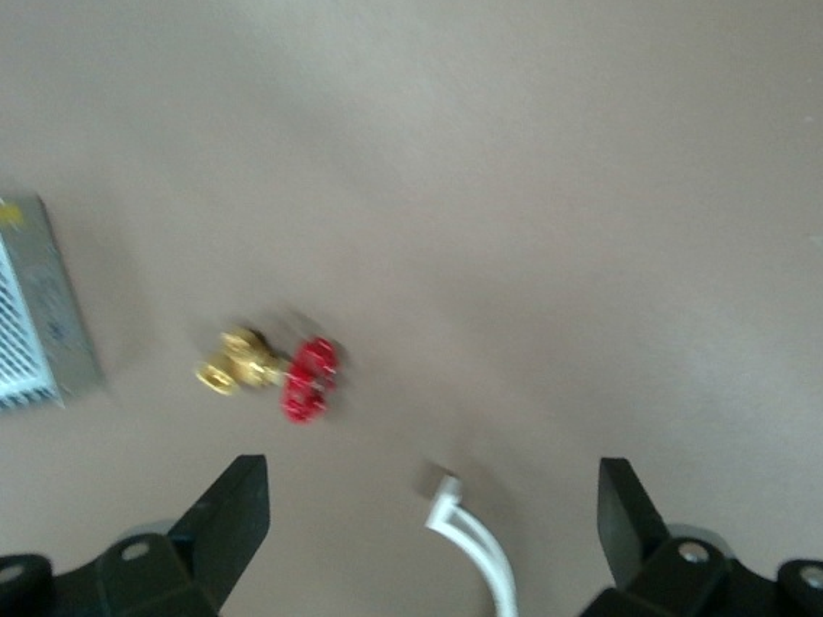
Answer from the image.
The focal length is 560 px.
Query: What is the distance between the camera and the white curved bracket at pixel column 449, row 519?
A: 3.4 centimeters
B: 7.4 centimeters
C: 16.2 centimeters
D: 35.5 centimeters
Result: D
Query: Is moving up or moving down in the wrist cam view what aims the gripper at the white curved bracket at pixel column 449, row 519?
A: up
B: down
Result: B
